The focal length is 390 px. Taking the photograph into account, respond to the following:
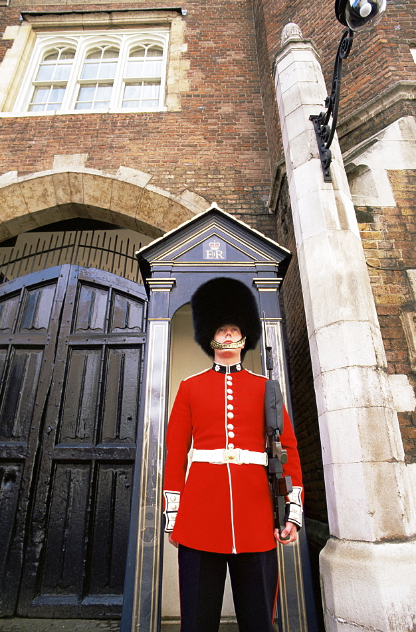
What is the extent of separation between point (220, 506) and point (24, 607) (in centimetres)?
320

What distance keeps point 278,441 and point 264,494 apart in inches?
11.2

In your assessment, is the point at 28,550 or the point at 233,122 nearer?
the point at 28,550

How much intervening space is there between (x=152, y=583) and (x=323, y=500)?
5.35ft

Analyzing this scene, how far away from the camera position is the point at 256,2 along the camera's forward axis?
7.36 m

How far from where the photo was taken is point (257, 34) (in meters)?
7.27

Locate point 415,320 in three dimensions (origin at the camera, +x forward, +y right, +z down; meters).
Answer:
(3.18, 1.70, 0.04)

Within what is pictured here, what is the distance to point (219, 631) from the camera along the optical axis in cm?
322

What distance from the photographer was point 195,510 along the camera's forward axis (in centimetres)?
201

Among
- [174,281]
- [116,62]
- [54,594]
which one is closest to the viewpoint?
[174,281]

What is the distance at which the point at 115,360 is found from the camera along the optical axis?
16.1 ft

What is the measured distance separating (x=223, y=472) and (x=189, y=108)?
6.25 m

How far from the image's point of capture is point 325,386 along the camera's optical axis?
2703mm

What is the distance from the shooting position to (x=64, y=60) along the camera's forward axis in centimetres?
780

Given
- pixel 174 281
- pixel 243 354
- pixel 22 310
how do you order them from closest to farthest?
pixel 243 354 → pixel 174 281 → pixel 22 310

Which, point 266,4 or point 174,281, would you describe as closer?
point 174,281

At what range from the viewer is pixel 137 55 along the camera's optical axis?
308 inches

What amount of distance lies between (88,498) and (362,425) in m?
3.12

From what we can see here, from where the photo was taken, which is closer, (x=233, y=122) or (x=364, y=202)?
(x=364, y=202)

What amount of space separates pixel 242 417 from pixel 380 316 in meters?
1.67

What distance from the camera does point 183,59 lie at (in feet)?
23.4

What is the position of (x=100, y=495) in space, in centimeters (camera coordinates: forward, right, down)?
(425, -118, 196)

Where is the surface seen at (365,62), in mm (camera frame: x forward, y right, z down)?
(4796, 1953, -3144)
